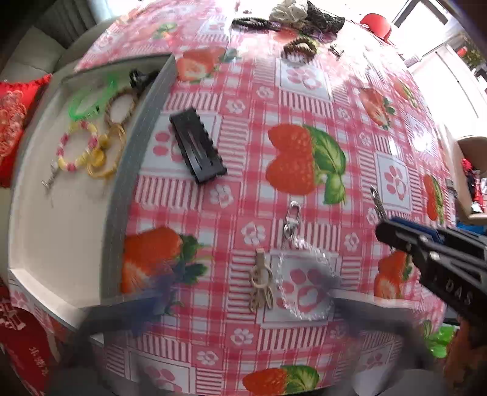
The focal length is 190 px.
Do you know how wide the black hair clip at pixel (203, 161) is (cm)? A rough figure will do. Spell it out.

Three centimetres.

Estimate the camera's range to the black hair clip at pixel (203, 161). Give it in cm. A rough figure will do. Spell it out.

Seventeen centimetres.

